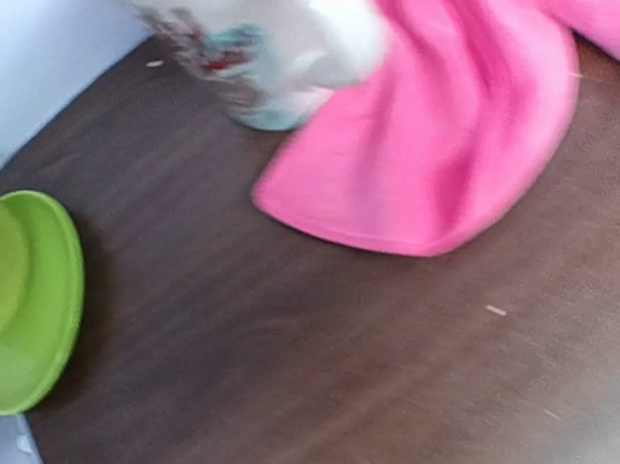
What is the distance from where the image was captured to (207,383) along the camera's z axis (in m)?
0.22

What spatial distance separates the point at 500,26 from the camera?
219mm

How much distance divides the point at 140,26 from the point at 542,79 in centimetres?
26.8

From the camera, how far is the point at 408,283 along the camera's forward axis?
21.1 centimetres

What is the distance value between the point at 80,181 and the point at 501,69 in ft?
0.88

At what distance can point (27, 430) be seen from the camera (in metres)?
0.24

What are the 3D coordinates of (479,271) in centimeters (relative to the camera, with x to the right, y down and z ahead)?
(8.0, 1.7, 20.5)

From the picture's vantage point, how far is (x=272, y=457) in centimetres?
20.1

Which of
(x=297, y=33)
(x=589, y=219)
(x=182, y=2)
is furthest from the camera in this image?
(x=589, y=219)

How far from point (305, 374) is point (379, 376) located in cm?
3.6

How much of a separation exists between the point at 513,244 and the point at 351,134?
98mm

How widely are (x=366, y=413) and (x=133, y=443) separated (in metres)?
0.13

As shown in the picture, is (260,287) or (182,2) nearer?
(182,2)

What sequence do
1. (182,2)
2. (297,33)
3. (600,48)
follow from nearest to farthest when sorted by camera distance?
(182,2) < (297,33) < (600,48)

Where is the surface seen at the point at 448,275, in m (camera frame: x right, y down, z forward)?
(0.066, 0.020, 0.208)

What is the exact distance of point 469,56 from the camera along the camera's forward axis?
0.732 feet

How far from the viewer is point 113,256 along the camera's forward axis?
0.26 metres

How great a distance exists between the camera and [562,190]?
0.678ft

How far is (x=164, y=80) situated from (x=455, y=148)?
19.4 cm

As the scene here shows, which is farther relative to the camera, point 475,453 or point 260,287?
point 260,287

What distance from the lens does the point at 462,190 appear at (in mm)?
206

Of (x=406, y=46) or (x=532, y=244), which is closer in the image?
(x=532, y=244)

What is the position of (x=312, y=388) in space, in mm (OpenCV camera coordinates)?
(1, 74, 207)
